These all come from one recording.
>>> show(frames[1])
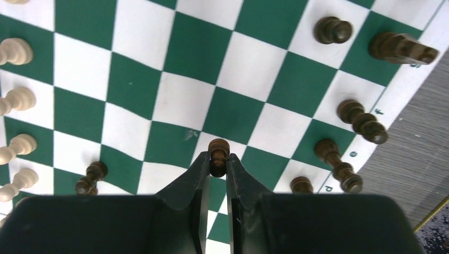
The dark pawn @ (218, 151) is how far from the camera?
About 14.8 cm.

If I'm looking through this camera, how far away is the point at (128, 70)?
About 15.4 cm.

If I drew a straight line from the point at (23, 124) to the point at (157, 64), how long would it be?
About 12.0 cm.

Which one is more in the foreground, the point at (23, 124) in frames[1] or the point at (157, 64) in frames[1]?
The point at (157, 64) in frames[1].

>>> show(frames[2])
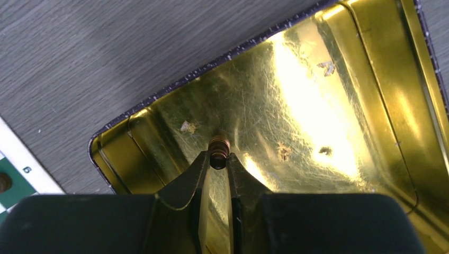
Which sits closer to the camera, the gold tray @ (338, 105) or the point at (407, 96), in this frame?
The point at (407, 96).

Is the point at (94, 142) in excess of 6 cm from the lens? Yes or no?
Yes.

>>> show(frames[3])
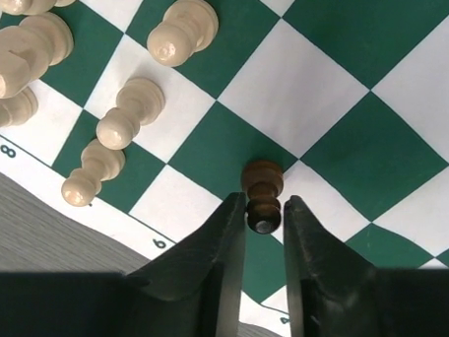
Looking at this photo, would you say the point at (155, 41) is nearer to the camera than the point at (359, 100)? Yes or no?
Yes.

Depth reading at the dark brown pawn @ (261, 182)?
About 15.1 cm.

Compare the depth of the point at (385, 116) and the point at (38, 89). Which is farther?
The point at (38, 89).

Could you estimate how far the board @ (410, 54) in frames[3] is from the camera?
About 12.2 cm.

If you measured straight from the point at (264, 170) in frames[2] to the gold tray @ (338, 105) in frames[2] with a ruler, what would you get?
About 7.1 cm.

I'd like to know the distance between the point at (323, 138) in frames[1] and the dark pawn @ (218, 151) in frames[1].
About 8.3 cm.

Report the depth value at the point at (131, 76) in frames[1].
About 15.6 cm.

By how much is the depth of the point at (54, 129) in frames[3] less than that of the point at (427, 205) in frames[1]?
2.6 cm.

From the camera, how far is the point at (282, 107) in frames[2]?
About 16.1 cm.

